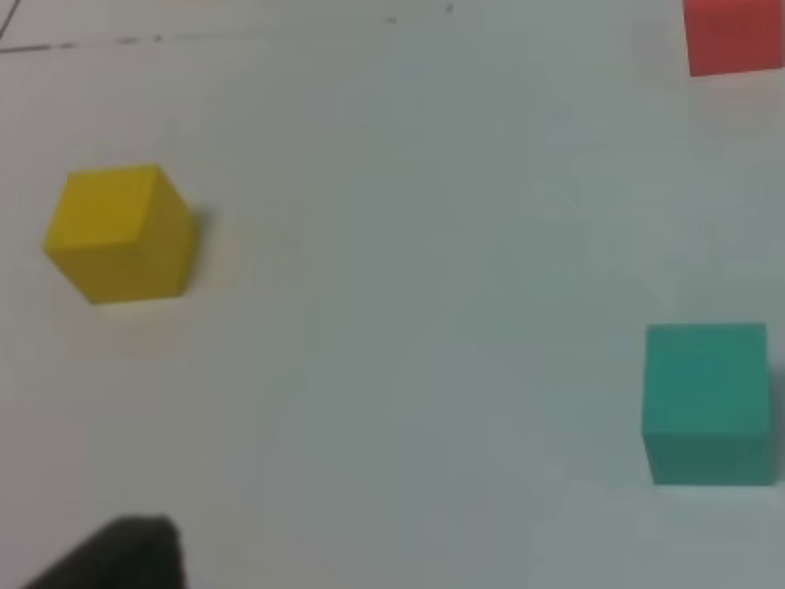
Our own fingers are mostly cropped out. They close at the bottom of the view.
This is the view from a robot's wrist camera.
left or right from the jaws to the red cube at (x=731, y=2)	right
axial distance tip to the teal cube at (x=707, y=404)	221mm
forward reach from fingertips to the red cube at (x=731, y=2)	374mm
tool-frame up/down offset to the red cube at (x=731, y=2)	up 1mm
